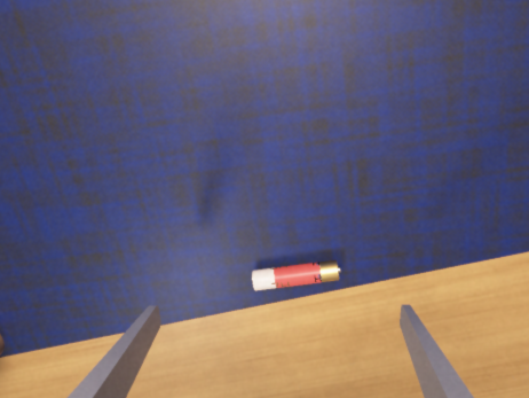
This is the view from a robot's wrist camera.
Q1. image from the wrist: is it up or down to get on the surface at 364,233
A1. up

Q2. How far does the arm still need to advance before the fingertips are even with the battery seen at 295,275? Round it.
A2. 0.03 meters

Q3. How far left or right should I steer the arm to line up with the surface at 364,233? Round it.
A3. right 0.04 meters

